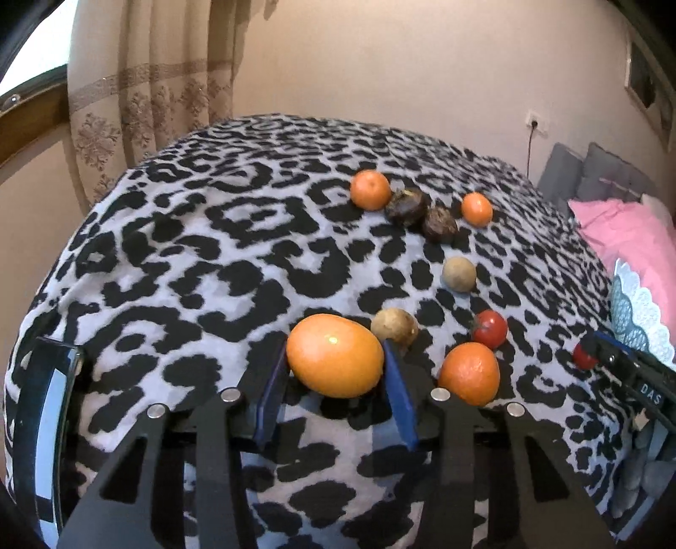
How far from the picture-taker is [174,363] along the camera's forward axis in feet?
0.40

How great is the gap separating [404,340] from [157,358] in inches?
5.64

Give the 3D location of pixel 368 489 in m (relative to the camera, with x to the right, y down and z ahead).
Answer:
(0.015, 0.099, 0.092)

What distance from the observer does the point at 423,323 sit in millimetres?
167

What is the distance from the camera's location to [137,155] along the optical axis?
443 millimetres

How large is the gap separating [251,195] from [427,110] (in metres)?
1.12

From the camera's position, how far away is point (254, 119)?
41.7cm

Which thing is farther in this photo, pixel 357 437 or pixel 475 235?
pixel 475 235

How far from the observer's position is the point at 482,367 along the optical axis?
0.374ft

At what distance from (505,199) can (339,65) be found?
98.7 centimetres

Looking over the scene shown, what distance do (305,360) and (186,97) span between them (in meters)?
0.99

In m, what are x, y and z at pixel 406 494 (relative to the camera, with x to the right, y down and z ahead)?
(0.034, 0.104, 0.090)

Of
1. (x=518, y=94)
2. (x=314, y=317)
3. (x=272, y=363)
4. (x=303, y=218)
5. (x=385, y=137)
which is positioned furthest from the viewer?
(x=518, y=94)

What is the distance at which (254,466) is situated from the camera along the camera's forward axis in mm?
93

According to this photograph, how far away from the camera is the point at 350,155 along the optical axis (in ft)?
1.07

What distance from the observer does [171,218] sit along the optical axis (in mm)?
186

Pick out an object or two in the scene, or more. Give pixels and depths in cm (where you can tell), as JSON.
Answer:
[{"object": "patterned curtain", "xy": [140, 104]}, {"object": "pink pillow", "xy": [625, 236]}, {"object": "brownish round fruit", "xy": [394, 324], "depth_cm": 14.0}, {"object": "bed", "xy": [203, 261], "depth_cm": 17.6}, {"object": "small mandarin", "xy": [476, 210], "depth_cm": 25.0}]

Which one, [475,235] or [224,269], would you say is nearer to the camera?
[224,269]
